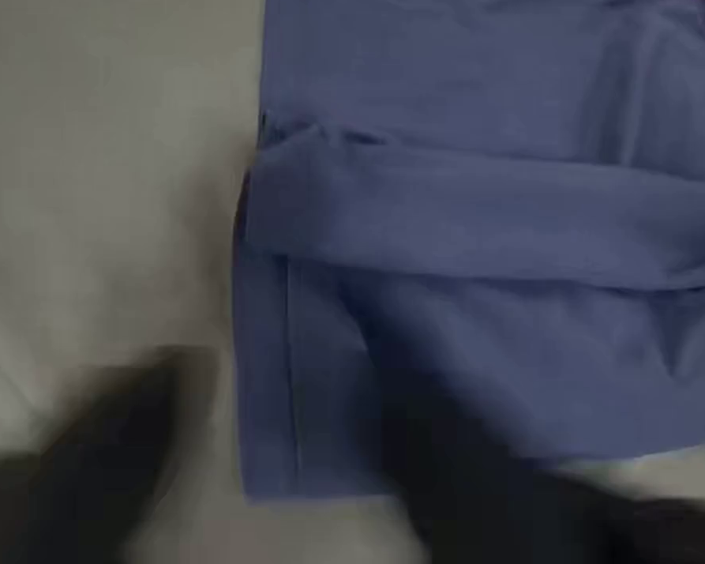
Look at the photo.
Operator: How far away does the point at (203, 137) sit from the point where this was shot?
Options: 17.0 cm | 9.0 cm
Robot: 17.0 cm
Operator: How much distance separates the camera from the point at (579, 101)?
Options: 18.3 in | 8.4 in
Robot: 8.4 in
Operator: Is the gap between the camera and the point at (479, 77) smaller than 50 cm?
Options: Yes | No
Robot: Yes
